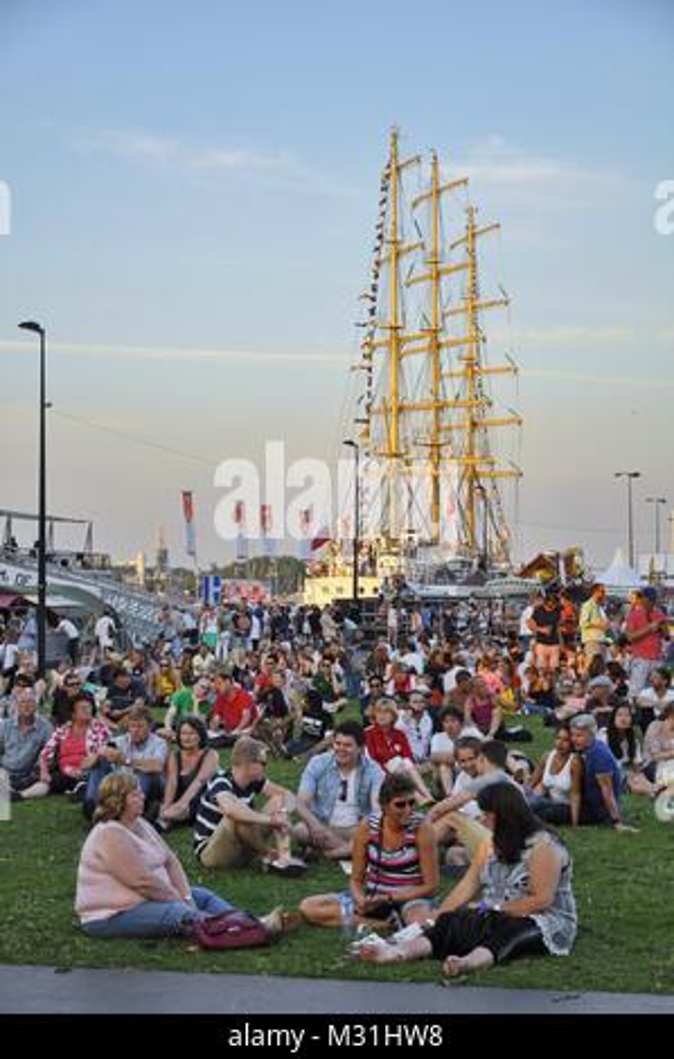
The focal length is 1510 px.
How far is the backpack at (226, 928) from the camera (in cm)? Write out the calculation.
Edges: (191, 937), (270, 932)
Physical size ≈ 38.4 cm
Size in pixels = √((270 - 191)² + (937 - 932)²) = 79 px
Distance = focal length · physical size / size in pixels = 1510 · 38.4 / 79 = 734.0 cm
